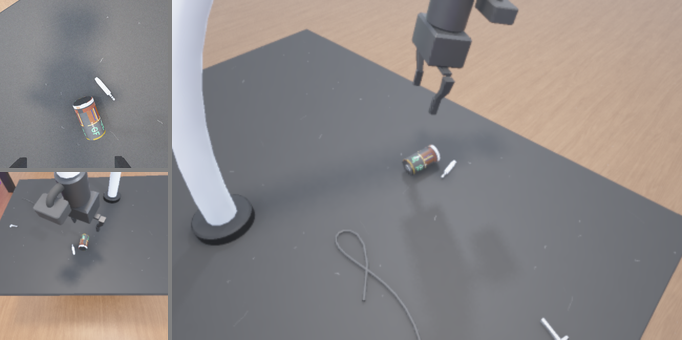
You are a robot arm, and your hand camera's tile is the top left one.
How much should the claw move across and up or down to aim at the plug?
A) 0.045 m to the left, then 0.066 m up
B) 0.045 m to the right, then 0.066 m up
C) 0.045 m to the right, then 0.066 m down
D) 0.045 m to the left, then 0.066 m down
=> B
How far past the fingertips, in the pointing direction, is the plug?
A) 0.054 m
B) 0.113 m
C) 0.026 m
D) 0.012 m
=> B
